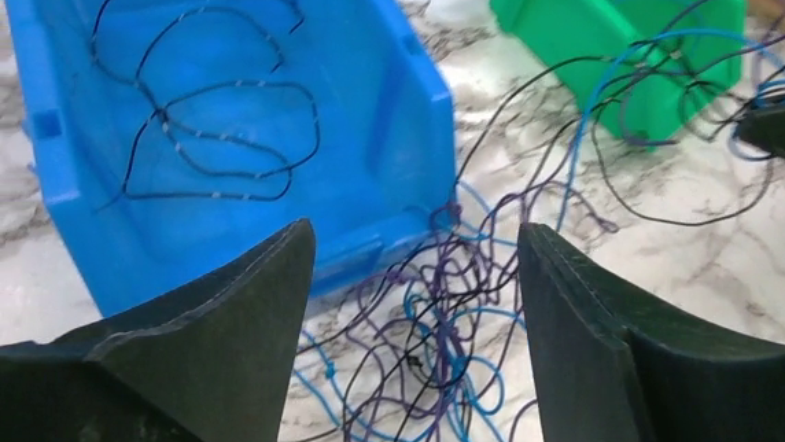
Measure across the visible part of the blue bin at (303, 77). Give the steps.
Physical size ≈ 14.9 cm
Opposite edges: (20, 78), (416, 39)
Size in the image = √((416 − 20)² + (78 − 39)²) = 398 px
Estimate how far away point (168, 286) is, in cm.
26.5
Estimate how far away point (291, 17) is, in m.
0.368
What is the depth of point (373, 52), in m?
0.265
